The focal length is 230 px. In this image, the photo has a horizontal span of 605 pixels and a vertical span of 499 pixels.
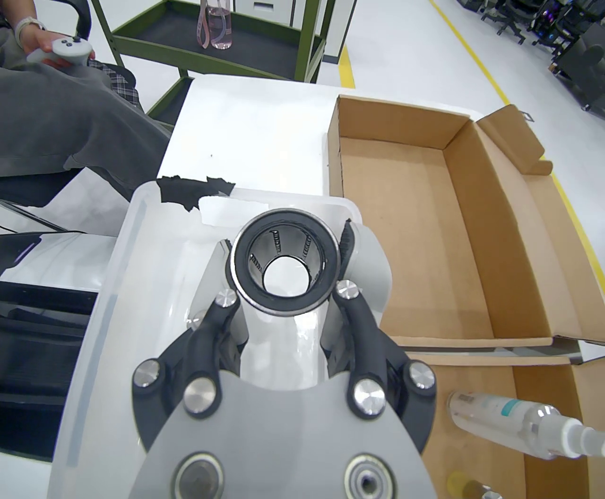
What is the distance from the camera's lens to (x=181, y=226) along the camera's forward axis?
0.831 feet

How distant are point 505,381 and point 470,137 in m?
0.336

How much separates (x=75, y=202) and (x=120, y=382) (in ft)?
3.384

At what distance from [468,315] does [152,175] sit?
0.576 m

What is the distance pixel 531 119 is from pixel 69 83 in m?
2.676

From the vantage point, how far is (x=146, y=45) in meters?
0.649

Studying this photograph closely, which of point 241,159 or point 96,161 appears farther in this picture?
point 96,161

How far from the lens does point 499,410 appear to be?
6.78 inches

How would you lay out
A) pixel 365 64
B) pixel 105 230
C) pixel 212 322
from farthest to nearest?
pixel 365 64, pixel 105 230, pixel 212 322

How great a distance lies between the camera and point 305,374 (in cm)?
23.4

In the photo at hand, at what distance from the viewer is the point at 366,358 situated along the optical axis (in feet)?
0.218

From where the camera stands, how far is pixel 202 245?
0.277 meters

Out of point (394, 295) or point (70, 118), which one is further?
point (70, 118)

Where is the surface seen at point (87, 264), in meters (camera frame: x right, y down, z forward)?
(-0.452, 0.052, 0.472)

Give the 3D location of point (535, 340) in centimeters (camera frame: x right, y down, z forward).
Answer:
(23.3, 9.6, 19.8)

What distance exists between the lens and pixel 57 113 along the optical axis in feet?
1.034

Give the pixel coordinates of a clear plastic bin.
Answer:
(121,245)

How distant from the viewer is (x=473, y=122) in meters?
0.326
